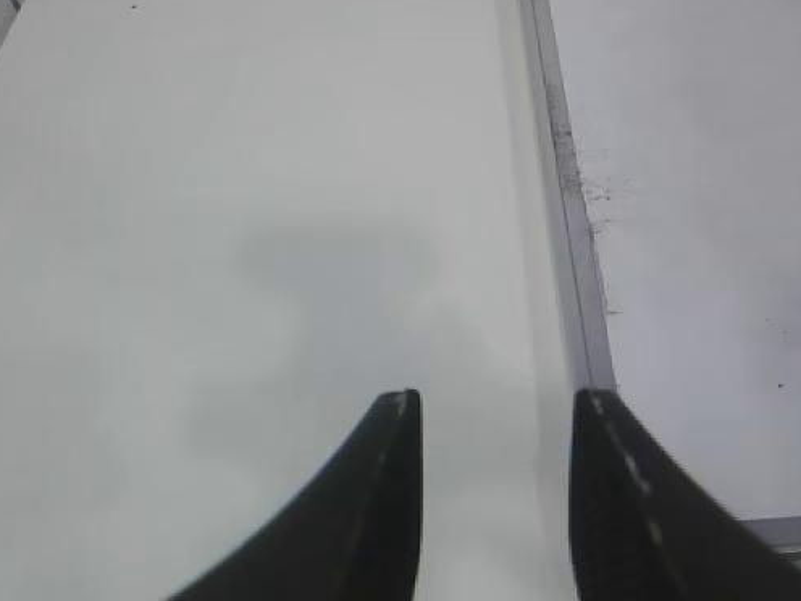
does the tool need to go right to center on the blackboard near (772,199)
yes

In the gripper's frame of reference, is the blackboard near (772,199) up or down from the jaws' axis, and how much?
down by 4.6 cm

